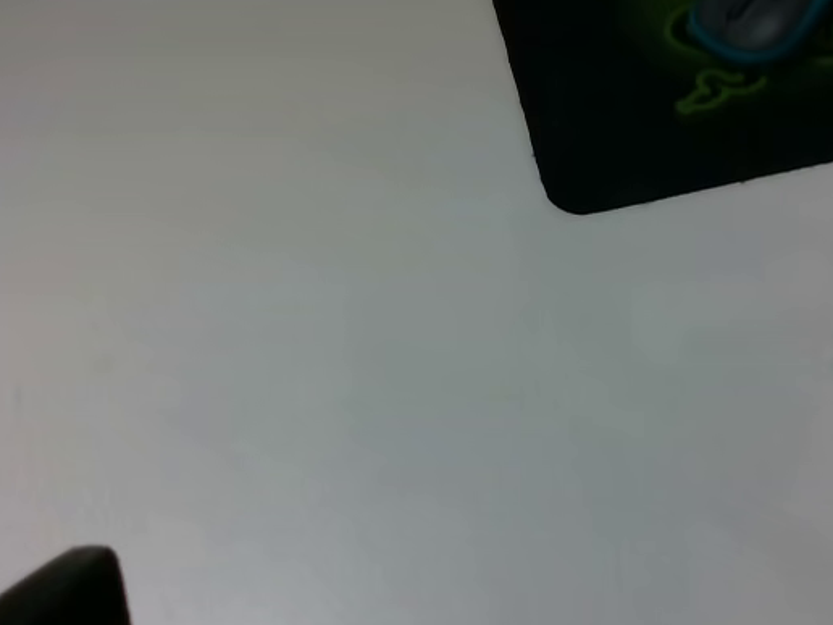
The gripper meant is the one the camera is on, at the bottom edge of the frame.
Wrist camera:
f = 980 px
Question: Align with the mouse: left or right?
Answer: Right

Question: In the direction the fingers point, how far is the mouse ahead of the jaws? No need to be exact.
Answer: 401 mm

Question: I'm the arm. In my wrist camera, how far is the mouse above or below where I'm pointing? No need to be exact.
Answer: Up by 44 mm

